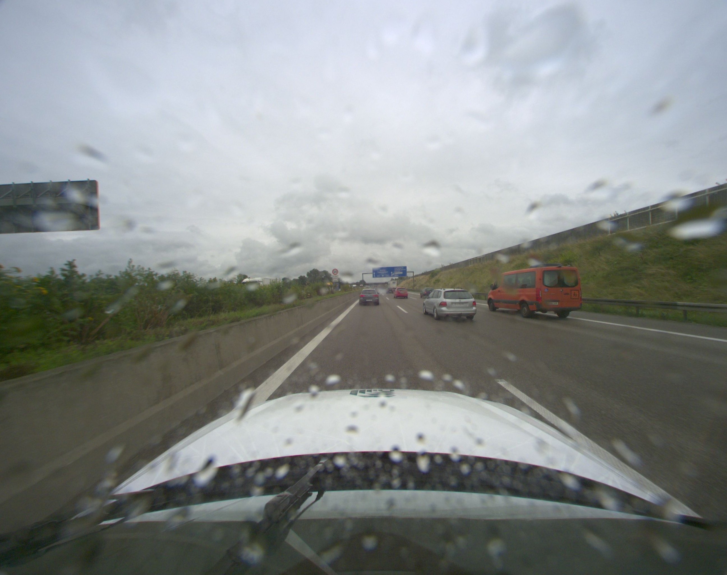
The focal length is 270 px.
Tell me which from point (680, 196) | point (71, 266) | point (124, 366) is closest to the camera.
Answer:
point (124, 366)

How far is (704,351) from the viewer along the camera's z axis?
602 cm

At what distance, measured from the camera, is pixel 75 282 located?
12.7 feet

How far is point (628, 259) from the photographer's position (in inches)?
852

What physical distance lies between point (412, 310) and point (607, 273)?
661 inches

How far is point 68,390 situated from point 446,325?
10.0 meters

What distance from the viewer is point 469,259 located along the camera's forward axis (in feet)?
236

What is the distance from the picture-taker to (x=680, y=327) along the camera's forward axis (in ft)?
31.4

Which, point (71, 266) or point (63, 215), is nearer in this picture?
point (71, 266)

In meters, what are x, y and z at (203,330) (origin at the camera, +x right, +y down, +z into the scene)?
(-2.60, 0.68, 4.28)

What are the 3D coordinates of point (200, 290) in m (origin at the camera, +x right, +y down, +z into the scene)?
(-4.21, 0.10, 6.80)

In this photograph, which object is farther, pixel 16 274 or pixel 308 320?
pixel 308 320

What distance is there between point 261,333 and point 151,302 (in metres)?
2.03

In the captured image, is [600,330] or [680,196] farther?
[680,196]

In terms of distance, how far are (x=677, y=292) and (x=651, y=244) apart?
7429mm

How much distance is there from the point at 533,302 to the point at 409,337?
25.1 ft

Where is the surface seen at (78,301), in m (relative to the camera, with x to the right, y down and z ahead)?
(-4.12, 0.22, 3.86)

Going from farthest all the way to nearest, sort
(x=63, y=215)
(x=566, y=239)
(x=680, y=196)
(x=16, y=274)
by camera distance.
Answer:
1. (x=566, y=239)
2. (x=680, y=196)
3. (x=63, y=215)
4. (x=16, y=274)

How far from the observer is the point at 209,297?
22.8 ft

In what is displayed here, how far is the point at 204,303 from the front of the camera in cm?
703

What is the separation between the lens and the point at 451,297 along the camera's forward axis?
10869 mm

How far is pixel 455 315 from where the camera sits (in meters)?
10.6

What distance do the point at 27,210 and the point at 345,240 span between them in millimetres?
24645
